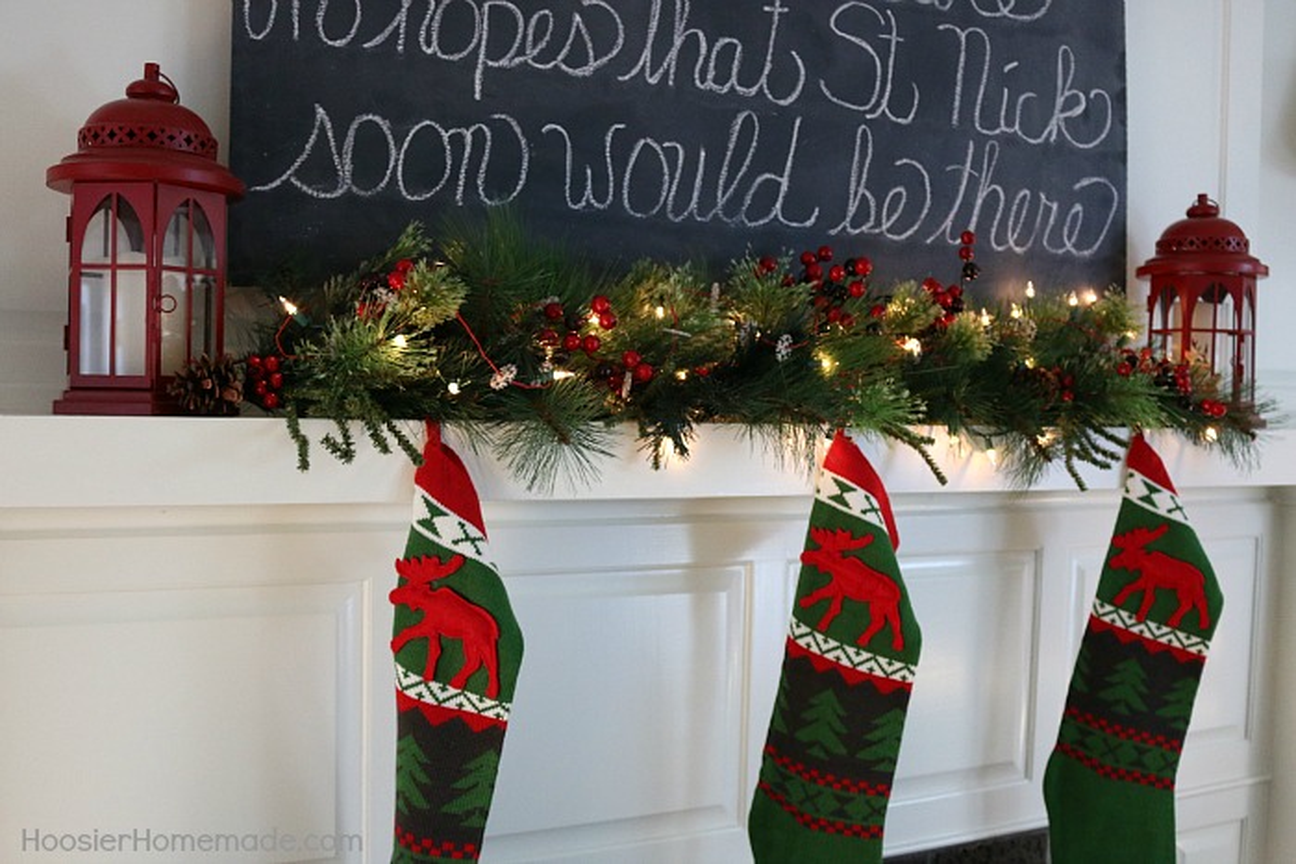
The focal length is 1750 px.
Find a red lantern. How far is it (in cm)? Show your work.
Pixel: (143, 248)
Endpoints: (128, 411), (154, 63)
Apparent size = sqrt((154 - 128)**2 + (411 - 63)**2) = 349 px
Actual size ~ 36.3 cm
Depth = focal length * actual size / apparent size = 1750 * 36.3 / 349 = 182.0 cm
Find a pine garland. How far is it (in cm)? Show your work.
Pixel: (711, 359)
Endpoints: (267, 337), (1259, 411)
Apparent size = sqrt((1259 - 267)**2 + (411 - 337)**2) = 995 px
Actual size ~ 113.0 cm
Depth = focal length * actual size / apparent size = 1750 * 113.0 / 995 = 198.7 cm
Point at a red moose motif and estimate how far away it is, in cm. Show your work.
Pixel: (447, 620)
Endpoints: (402, 559), (497, 694)
Apparent size = sqrt((497 - 402)**2 + (694 - 559)**2) = 165 px
Actual size ~ 17.4 cm
Depth = focal length * actual size / apparent size = 1750 * 17.4 / 165 = 184.5 cm
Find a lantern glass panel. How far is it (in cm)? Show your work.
Pixel: (112, 291)
Endpoints: (110, 374), (115, 195)
Apparent size = sqrt((115 - 110)**2 + (374 - 195)**2) = 179 px
Actual size ~ 18.7 cm
Depth = focal length * actual size / apparent size = 1750 * 18.7 / 179 = 182.8 cm
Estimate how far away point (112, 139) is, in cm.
180.7
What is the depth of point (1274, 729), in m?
2.753
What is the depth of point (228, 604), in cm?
200.2
